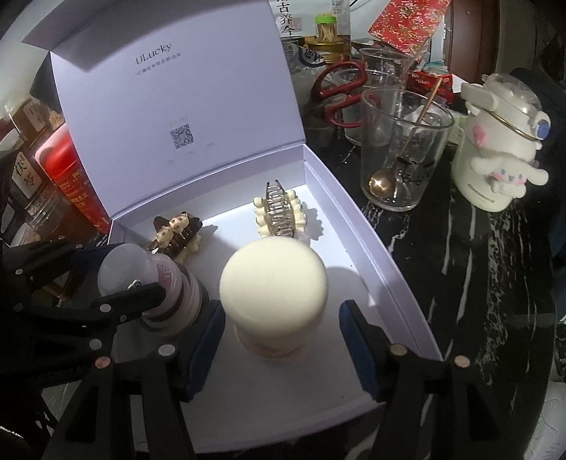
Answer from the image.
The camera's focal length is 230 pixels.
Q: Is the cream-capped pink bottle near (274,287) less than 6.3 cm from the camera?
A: no
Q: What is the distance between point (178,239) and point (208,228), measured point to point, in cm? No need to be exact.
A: 4 cm
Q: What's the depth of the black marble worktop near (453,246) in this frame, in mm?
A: 195 mm
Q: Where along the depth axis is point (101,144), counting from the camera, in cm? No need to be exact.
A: 16 cm
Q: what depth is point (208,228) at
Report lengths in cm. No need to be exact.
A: 25 cm
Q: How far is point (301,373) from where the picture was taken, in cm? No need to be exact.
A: 15 cm
